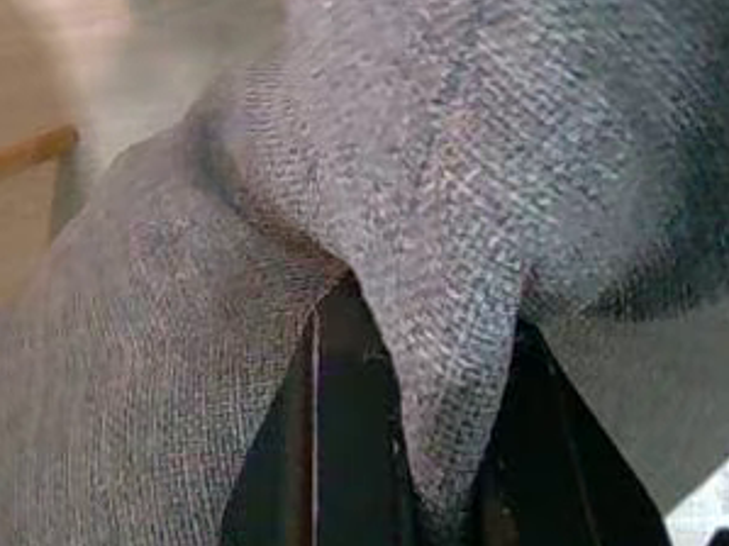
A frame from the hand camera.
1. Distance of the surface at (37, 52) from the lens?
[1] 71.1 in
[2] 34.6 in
2
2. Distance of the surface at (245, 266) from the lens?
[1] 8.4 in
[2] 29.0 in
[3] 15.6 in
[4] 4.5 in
4
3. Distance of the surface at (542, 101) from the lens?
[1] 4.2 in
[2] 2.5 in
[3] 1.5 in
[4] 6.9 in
2
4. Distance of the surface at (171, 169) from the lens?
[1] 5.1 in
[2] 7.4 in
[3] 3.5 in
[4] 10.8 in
1
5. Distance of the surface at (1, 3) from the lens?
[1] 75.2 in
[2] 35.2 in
2
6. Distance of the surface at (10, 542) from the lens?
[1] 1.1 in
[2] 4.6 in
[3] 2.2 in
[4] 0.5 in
2
